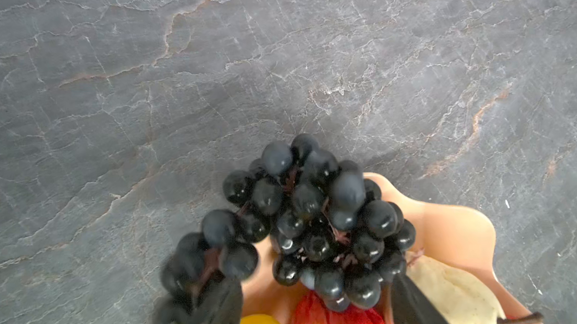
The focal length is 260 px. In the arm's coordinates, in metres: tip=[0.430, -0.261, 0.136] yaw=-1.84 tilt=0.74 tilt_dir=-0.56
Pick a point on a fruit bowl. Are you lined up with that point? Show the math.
Fruit bowl: at (457, 236)
Spot straight below the gripper: (292, 258)
Gap right in the image ~ 0.132 m
Gap up in the image ~ 0.004 m
Image right, in the arm's axes = (cos(yaw), sin(yaw)) = (cos(-1.84), sin(-1.84)) = (-0.266, -0.964)
Image up, in the arm's axes = (-sin(yaw), cos(yaw)) = (0.964, -0.266)
Move = gap right * image right + gap up * image up = 0.132 * (-0.266, -0.964) + 0.004 * (0.964, -0.266) = (-0.031, -0.128) m
Target = tip + move = (0.430, -0.261) + (-0.031, -0.128) = (0.399, -0.389) m
Distance to move = sqrt((-0.031)**2 + (-0.128)**2) = 0.132 m
Lined up (within 0.02 m)? 0.132 >= 0.02, so no
